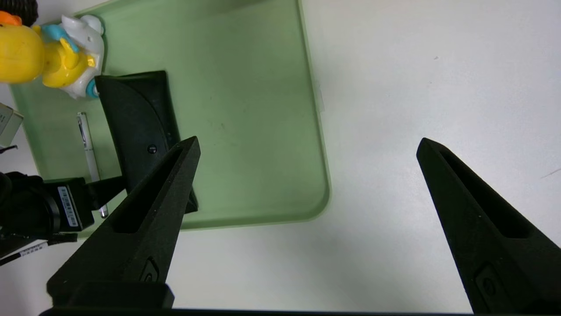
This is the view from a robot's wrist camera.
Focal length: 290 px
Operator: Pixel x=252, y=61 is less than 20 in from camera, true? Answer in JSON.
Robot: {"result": true}
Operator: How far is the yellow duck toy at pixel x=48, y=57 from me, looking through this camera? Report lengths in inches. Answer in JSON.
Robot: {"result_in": 10.9}
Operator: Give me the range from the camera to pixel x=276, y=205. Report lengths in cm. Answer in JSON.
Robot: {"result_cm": 31.7}
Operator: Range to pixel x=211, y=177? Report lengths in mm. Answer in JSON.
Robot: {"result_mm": 329}
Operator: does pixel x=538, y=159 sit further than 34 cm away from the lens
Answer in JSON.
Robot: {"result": false}
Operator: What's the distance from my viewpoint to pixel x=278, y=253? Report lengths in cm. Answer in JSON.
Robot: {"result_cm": 33.0}
